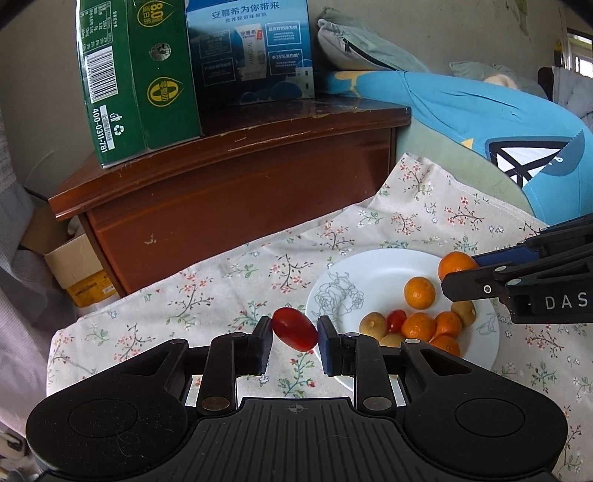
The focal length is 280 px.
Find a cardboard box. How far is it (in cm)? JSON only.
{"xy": [134, 60], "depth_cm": 17.7}
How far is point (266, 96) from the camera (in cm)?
47.3
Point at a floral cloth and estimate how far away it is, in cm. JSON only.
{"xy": [421, 210], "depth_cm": 40.2}
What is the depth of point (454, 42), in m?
0.723
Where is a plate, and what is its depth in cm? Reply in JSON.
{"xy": [367, 281], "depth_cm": 30.9}
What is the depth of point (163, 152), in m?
0.237
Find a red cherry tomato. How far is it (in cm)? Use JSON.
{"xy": [291, 325], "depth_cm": 15.0}
